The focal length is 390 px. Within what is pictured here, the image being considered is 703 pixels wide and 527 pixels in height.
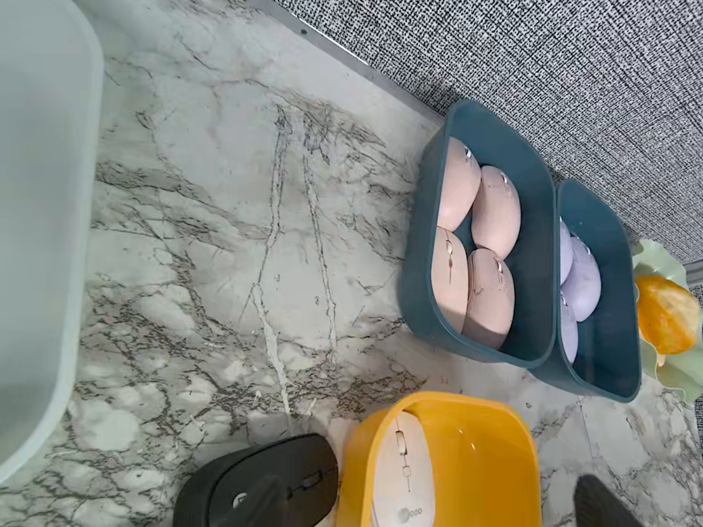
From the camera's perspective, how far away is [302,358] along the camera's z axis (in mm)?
298

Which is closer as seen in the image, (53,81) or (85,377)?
(85,377)

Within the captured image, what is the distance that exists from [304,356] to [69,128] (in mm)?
201

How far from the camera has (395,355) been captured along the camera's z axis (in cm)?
33.2

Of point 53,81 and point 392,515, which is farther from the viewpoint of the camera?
point 53,81

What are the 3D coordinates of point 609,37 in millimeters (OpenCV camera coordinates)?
(264, -218, 358)

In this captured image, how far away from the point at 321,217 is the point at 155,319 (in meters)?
0.14

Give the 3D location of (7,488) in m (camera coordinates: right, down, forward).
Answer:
(-0.165, 0.104, 0.220)

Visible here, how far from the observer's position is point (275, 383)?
28.6 cm

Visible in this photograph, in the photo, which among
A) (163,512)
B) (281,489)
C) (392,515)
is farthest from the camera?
(392,515)

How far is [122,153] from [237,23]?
15.0 cm

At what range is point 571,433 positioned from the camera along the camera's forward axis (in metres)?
0.40

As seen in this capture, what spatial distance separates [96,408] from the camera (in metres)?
0.24

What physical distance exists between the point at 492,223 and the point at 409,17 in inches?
8.41

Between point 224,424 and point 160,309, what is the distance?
3.14 inches

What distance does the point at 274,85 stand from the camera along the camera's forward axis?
1.160 feet

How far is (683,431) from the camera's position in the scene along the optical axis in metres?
0.52

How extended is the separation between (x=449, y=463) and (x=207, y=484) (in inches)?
7.67

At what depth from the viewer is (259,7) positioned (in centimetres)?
37.3

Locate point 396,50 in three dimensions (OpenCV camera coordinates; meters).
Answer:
(0.053, -0.218, 0.425)

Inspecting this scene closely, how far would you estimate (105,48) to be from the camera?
303 millimetres

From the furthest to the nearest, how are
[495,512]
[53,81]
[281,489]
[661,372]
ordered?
[661,372] > [495,512] > [53,81] > [281,489]

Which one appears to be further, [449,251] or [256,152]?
[449,251]
